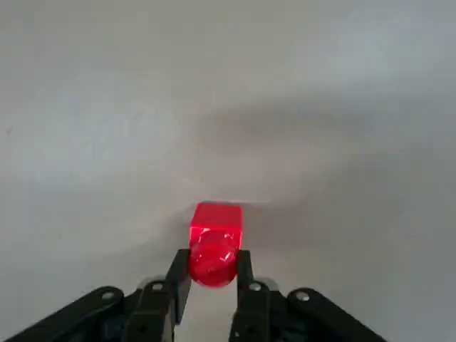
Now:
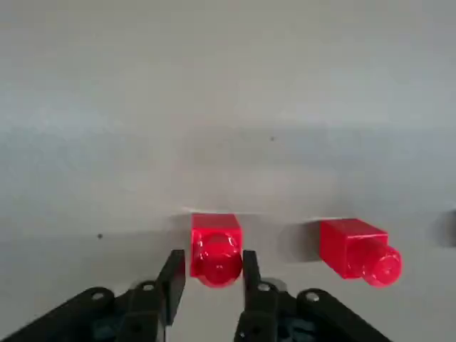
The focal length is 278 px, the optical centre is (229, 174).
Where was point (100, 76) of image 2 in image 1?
out of view
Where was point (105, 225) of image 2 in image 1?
out of view
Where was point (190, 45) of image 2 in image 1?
out of view
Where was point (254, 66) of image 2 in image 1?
out of view
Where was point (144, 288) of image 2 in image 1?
on the gripper
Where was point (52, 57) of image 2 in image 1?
out of view
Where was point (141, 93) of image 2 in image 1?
out of view
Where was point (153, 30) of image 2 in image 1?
out of view
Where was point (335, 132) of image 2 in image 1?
out of view
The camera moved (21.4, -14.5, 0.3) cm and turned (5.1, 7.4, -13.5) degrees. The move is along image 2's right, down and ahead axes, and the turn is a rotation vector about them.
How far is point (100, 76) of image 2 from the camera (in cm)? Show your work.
Same point in image 1: out of view, so can't triangulate
Depth by eye ~ 18.8 cm
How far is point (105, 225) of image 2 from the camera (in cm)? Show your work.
Same point in image 1: out of view, so can't triangulate
Depth by eye ~ 19.8 cm
